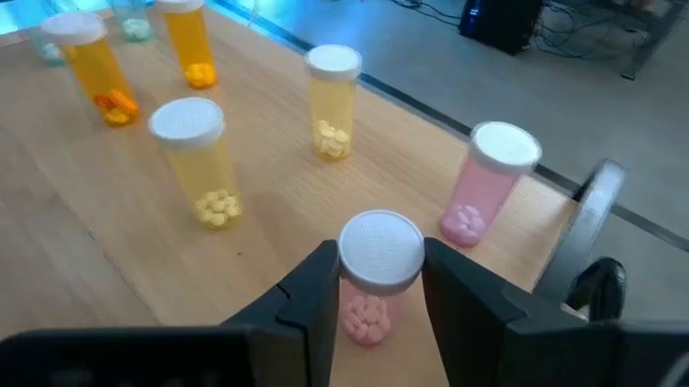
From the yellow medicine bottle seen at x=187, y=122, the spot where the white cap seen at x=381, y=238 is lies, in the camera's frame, 3 in to the right, 2 in down and 1 in back.
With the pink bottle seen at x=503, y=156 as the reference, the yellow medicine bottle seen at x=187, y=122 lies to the left in the picture.
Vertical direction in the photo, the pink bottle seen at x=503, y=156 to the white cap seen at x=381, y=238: down.
